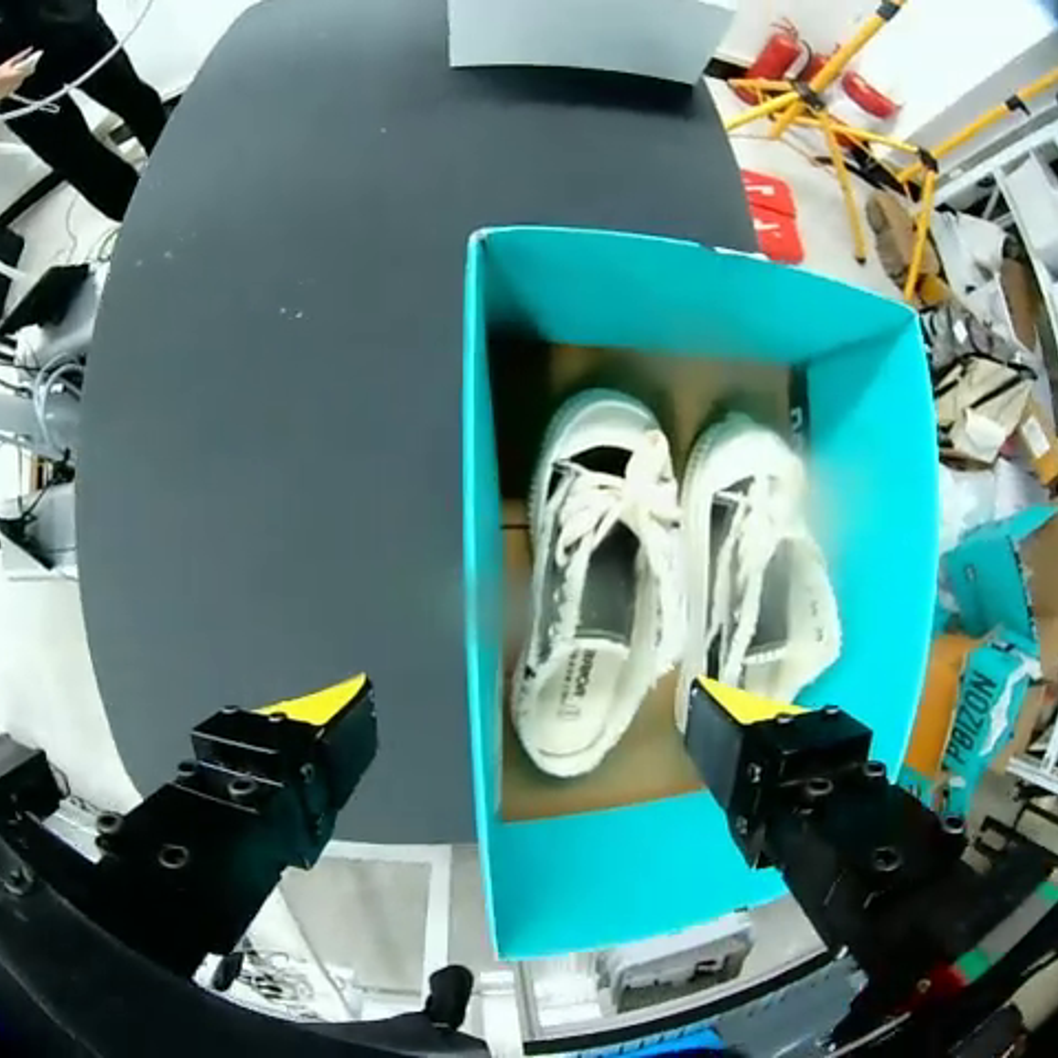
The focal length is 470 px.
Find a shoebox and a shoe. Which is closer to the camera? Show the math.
Shoebox: at (618, 854), depth ≈ 28.8 cm
Shoe: at (605, 512), depth ≈ 25.6 cm
Compare the depths: 25.6 < 28.8
Closer: shoe
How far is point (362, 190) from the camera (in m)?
0.317
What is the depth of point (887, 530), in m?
0.253
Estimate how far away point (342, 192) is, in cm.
31.5
